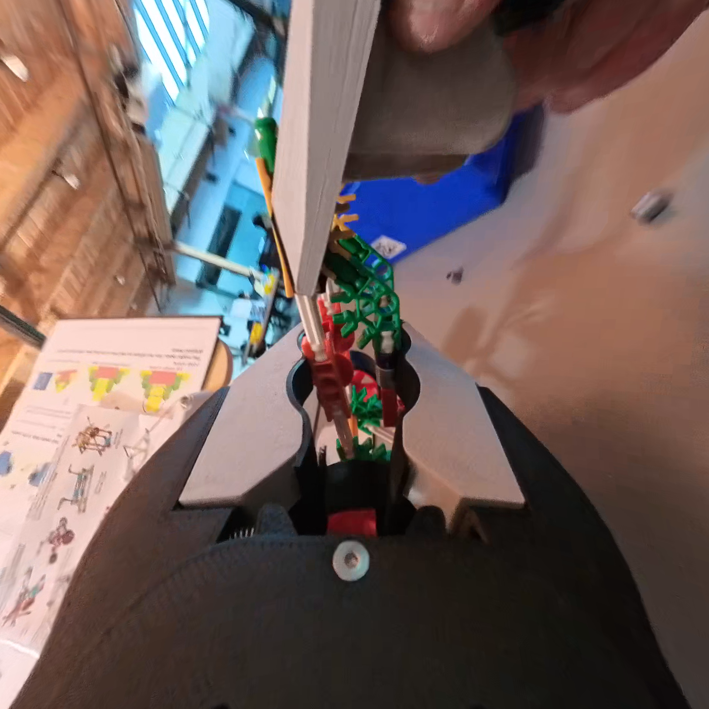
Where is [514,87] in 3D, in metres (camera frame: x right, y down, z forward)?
(0.041, -0.068, 0.076)

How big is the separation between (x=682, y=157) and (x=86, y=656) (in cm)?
24.2

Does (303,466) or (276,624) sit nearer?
(276,624)

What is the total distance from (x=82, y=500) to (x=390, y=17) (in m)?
0.39

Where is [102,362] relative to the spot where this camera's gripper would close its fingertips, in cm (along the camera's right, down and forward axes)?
(-29.0, 2.4, 19.0)

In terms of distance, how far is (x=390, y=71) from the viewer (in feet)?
0.23

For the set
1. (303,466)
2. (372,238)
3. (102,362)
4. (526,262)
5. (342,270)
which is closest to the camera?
(303,466)

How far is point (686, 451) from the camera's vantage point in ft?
0.35

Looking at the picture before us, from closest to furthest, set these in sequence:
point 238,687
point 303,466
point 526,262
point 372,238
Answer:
1. point 238,687
2. point 303,466
3. point 526,262
4. point 372,238

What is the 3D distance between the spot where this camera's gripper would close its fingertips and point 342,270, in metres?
0.06

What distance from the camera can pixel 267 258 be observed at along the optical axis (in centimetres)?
295.7

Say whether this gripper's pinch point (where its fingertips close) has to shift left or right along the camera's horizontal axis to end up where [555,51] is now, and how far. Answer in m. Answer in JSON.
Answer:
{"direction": "right", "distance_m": 0.061}

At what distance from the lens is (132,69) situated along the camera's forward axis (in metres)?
3.34

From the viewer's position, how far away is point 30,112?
2.97 meters

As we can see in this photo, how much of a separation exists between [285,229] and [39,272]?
5.38 metres

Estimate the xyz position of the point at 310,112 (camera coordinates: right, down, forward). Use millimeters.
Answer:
(-9, -51, 63)

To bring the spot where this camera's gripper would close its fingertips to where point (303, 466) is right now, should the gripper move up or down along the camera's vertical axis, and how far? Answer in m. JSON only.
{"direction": "down", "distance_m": 0.042}

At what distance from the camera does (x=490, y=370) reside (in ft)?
0.64

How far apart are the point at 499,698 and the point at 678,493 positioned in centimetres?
11.8

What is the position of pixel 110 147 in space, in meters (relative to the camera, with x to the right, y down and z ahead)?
(-3.572, -3.032, 4.357)

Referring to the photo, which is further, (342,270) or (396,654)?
(342,270)

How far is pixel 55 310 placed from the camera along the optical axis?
169.25 inches

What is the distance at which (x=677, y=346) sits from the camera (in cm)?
11.6

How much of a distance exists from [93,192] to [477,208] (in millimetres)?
5846

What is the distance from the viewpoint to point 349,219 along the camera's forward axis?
125mm

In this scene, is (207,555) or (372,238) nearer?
(207,555)

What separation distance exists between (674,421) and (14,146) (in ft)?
15.68
